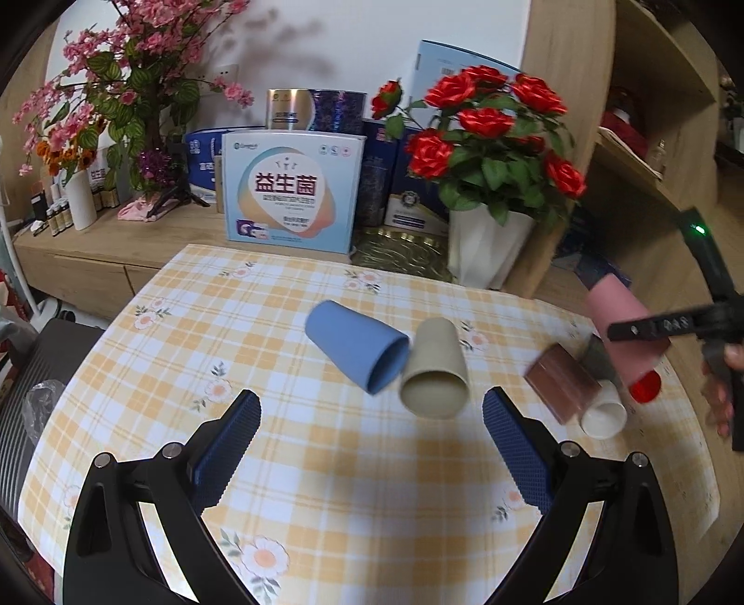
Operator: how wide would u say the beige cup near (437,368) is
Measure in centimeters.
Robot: 6.3 centimeters
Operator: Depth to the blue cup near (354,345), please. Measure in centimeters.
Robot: 28.1 centimeters
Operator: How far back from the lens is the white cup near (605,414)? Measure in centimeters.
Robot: 27.7 centimeters
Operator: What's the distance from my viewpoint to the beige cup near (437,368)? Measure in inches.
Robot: 10.0 inches
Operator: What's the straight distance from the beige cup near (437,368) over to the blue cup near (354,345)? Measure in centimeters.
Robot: 8.4 centimeters
